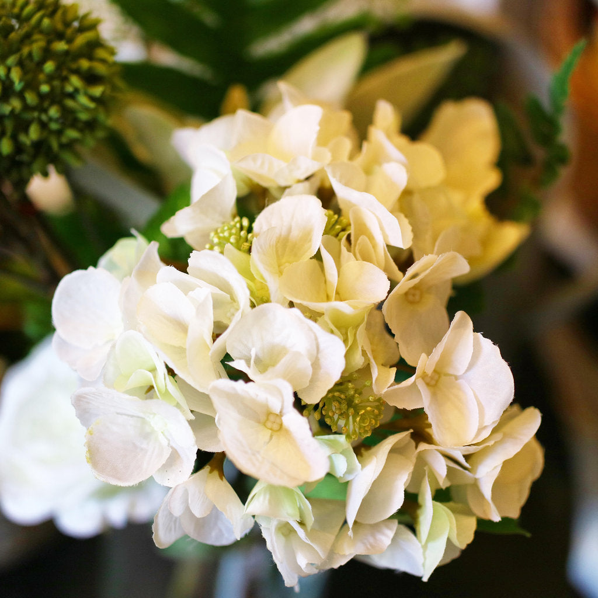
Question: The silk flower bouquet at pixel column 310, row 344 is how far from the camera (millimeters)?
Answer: 261

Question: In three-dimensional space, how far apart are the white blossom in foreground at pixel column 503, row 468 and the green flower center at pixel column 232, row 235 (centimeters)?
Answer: 12.6

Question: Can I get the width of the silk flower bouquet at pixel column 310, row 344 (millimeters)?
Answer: 159

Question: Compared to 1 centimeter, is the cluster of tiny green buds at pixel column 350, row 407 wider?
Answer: Yes

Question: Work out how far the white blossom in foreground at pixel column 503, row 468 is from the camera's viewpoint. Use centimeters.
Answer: 30.0

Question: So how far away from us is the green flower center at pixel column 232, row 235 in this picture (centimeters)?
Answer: 29.5

